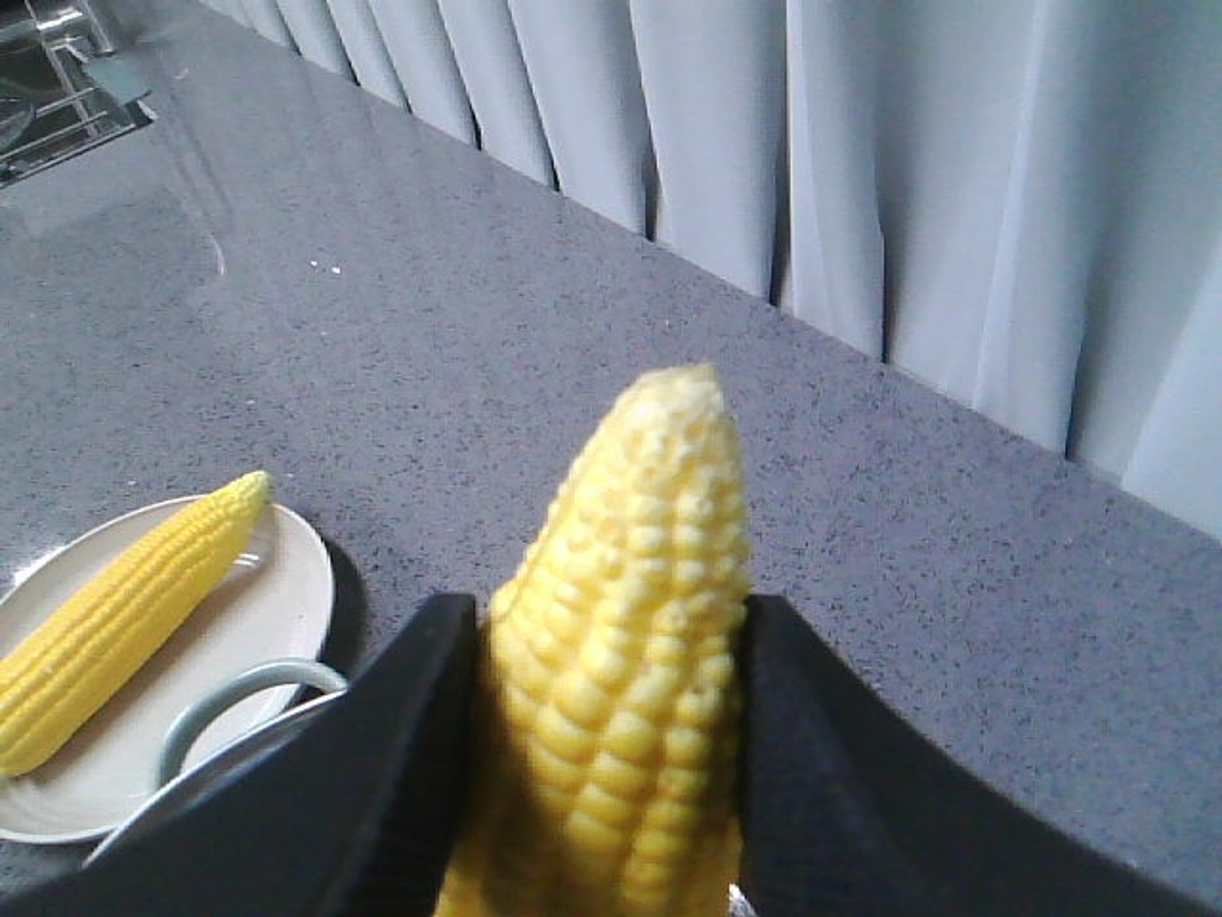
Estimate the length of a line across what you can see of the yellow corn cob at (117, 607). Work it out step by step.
Physical size ≈ 4.5 cm
Edge pixels: (92, 581), (157, 648)
Apparent size = √((157 - 92)² + (648 - 581)²) = 93 px
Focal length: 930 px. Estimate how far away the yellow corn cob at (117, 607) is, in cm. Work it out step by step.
Depth = focal length · physical size / apparent size = 930 · 4.5 / 93 = 45.0 cm
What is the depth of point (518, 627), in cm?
10.8
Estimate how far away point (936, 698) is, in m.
0.406
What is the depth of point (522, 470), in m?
0.547
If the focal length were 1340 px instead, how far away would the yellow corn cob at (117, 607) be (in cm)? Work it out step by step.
Depth = focal length · physical size / apparent size = 1340 · 4.5 / 93 = 64.8 cm
